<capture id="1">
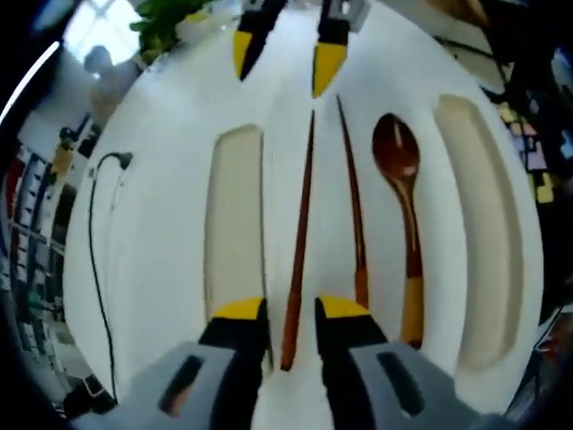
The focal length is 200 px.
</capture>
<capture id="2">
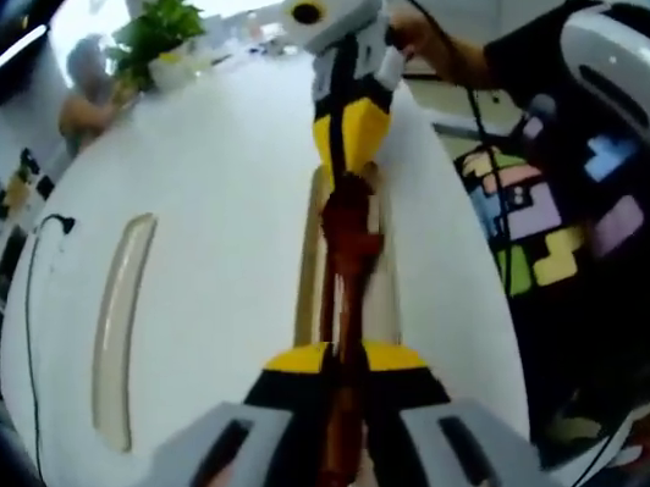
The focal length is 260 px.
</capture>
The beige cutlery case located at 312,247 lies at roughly 17.2 cm from the camera.
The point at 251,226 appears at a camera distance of 19.8 cm.
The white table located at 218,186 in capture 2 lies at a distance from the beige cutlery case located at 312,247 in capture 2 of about 13.3 cm.
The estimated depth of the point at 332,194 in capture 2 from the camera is 16.9 cm.
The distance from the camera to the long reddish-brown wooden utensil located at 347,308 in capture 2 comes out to 13.7 cm.
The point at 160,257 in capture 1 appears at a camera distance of 18.3 cm.
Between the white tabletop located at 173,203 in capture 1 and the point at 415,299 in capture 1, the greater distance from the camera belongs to the white tabletop located at 173,203 in capture 1.
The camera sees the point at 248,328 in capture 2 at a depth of 15.1 cm.
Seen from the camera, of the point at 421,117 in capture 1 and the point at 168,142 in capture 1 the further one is the point at 168,142 in capture 1.
